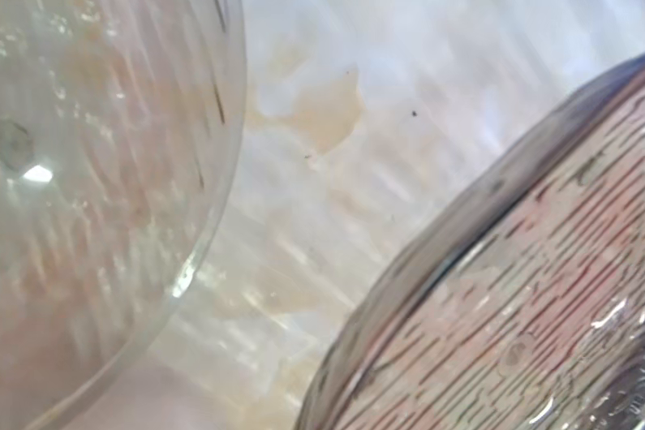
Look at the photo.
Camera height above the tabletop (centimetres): 10.6
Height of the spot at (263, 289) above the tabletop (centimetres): 0.0
